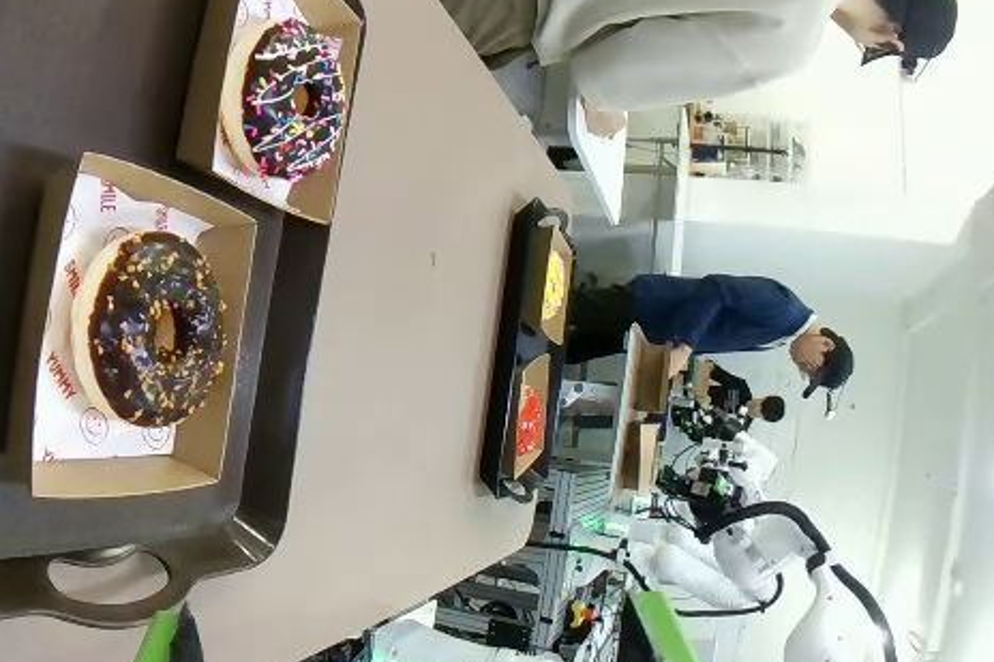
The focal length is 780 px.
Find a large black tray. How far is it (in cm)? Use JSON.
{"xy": [80, 67], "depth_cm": 32.2}
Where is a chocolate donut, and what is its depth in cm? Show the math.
Location: (151, 286)
Endpoints: (148, 232), (148, 425)
Apparent size = 425 − 232 = 193 px
Actual size ≈ 9.0 cm
Distance = focal length × actual size ÷ apparent size = 780 × 9.0 ÷ 193 = 36.4 cm
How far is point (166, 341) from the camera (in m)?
0.357
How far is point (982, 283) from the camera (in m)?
3.279
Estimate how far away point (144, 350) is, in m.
0.337
